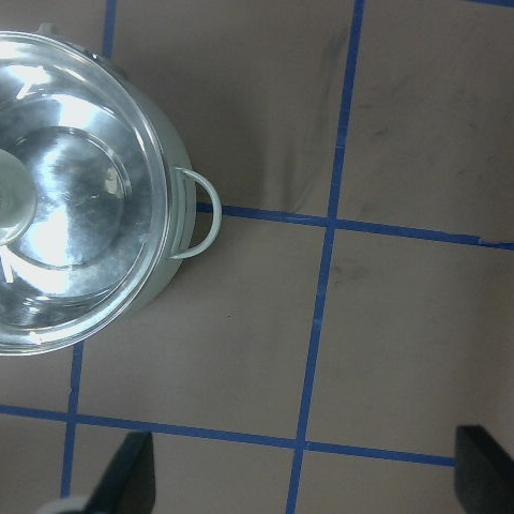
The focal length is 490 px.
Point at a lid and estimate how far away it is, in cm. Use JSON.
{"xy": [79, 257], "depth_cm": 43.3}
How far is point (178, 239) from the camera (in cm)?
40.5
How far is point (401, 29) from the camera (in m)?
0.48
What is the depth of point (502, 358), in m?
0.52
